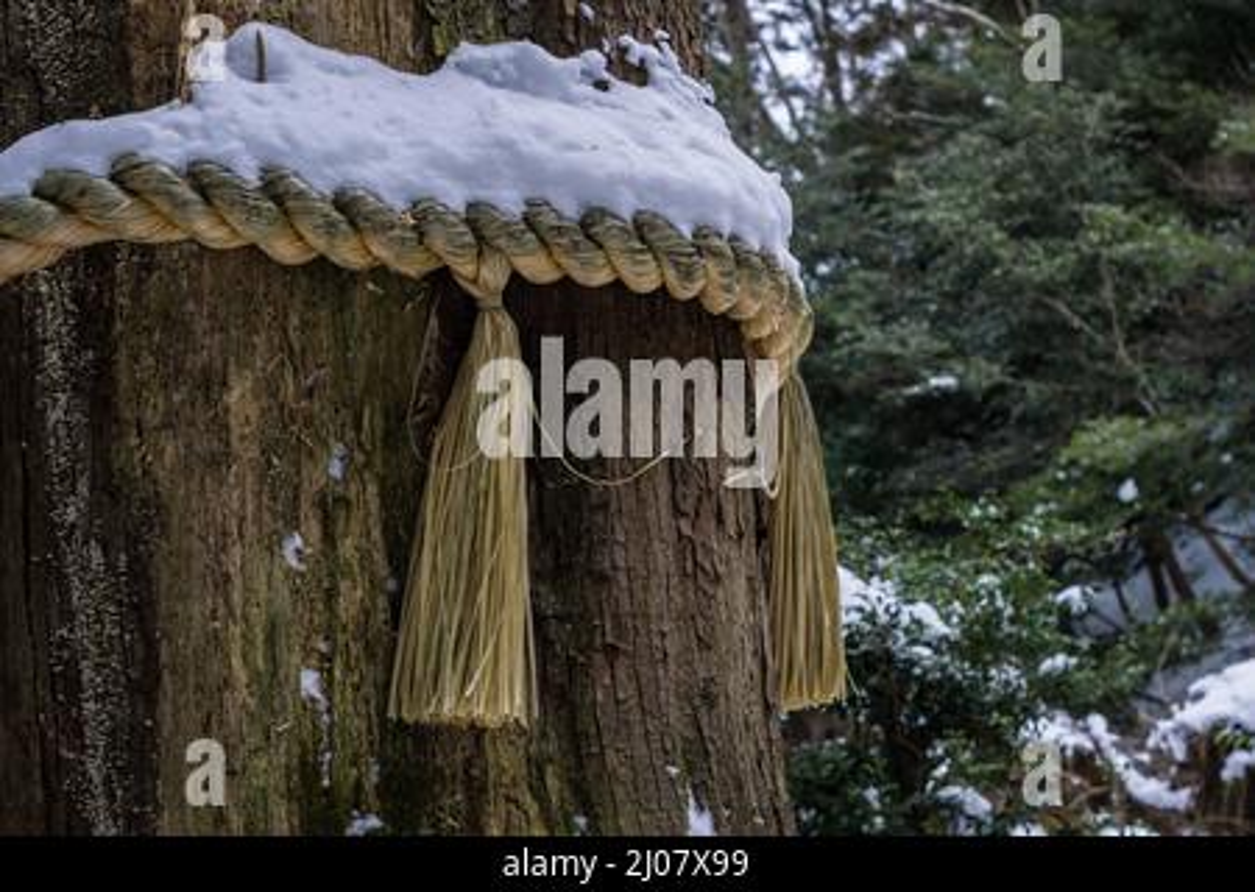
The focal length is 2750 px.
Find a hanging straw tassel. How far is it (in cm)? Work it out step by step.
Position in the image: (472, 550)
Edge pixels: (461, 723), (495, 255)
Span in pixels = √((495 − 461)² + (723 − 255)²) = 469 px
Actual span ≈ 49.0 cm
Depth = focal length × actual span / span in pixels = 2750 × 49.0 / 469 = 287.3 cm
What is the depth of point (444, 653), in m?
2.832
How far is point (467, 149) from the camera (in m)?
2.923
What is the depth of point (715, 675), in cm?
298.4
